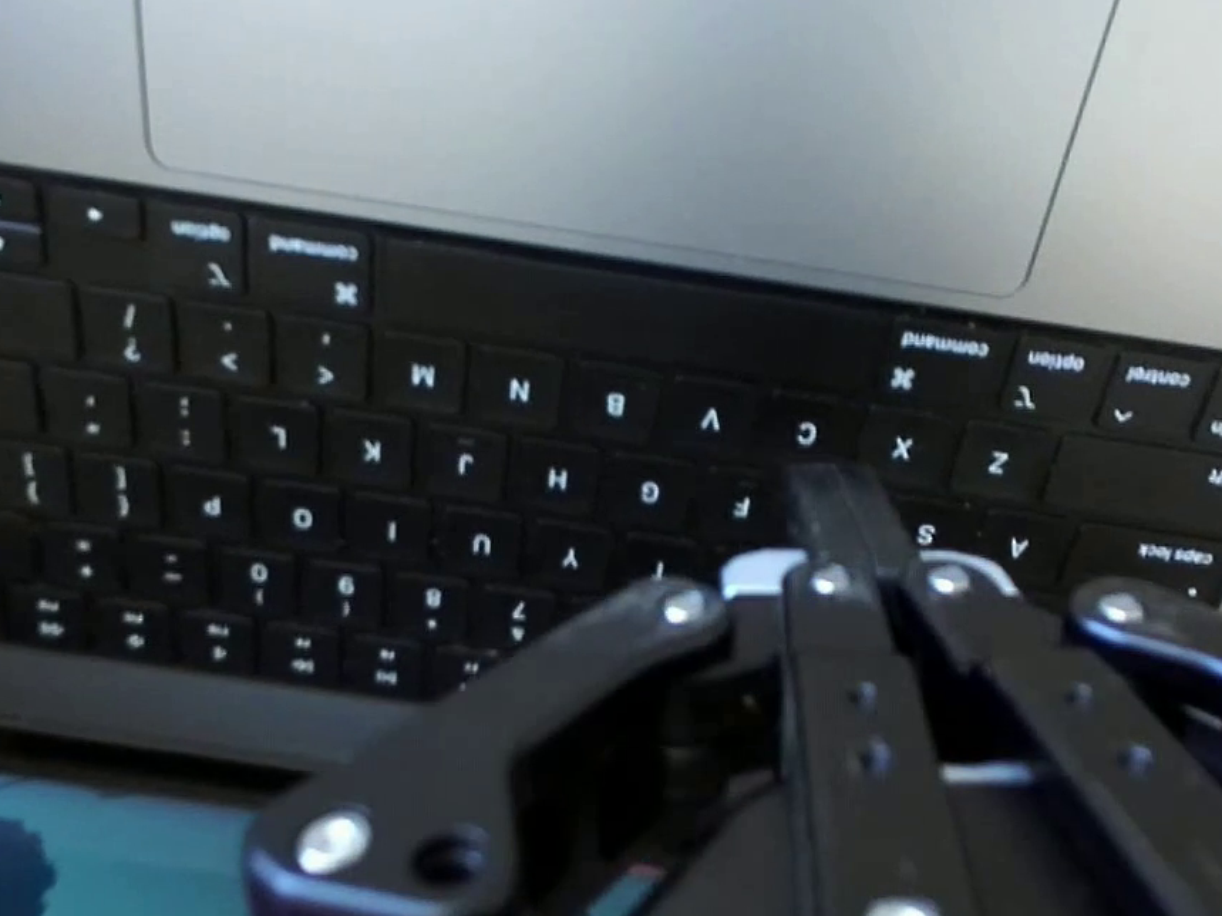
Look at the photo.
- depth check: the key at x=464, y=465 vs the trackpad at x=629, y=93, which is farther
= key
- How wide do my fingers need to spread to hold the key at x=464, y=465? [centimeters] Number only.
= 1.7
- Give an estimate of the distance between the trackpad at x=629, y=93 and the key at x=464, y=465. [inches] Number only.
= 3.2
